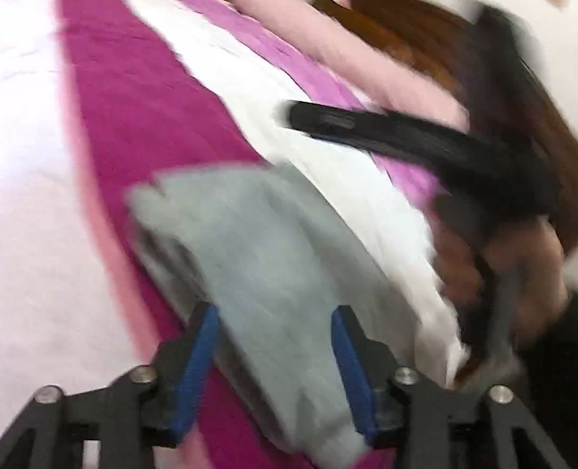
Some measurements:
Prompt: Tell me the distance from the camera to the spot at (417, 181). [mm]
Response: Around 660 mm.

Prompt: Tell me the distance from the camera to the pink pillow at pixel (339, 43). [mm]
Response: Around 1084 mm.

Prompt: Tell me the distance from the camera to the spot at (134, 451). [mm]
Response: Around 51 mm.

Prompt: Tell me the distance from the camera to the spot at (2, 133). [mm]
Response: Around 154 mm.

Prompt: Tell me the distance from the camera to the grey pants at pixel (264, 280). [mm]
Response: Around 193 mm.

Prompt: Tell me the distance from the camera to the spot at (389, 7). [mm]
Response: Around 1412 mm.

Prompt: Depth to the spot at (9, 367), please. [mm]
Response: Close to 90 mm.

